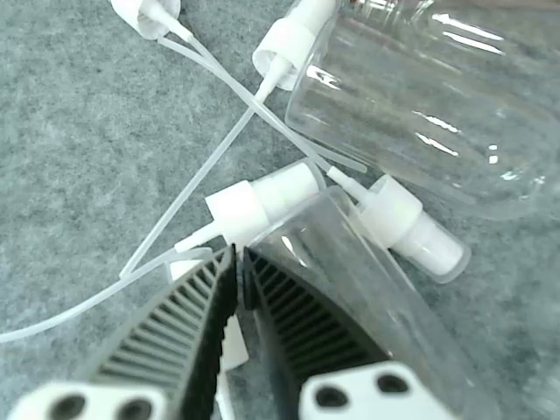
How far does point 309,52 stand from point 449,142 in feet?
0.18

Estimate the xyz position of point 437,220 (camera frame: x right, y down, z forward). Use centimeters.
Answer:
(5.8, 0.5, 14.2)

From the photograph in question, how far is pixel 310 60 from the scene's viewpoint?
13.5 centimetres

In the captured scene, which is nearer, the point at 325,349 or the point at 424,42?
the point at 325,349

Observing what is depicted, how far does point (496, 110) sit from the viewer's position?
134mm

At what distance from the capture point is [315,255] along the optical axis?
0.13m

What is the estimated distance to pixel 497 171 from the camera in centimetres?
13.5

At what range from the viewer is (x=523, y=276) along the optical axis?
0.459 ft

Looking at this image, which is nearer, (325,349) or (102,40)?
(325,349)

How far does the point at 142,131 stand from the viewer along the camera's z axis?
146mm

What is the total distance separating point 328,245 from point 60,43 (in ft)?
0.41

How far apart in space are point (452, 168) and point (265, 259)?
7.1 centimetres

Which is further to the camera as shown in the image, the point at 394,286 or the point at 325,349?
the point at 394,286

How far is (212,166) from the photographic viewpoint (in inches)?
5.69

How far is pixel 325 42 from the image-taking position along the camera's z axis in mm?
136

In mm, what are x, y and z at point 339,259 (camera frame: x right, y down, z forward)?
(22, 17, 131)

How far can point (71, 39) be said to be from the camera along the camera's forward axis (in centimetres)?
15.1

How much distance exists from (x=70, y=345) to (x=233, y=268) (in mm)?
64

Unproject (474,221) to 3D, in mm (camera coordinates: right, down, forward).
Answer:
(71, 5, 141)

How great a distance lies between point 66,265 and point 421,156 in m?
0.13

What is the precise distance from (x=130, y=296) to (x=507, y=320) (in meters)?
0.13
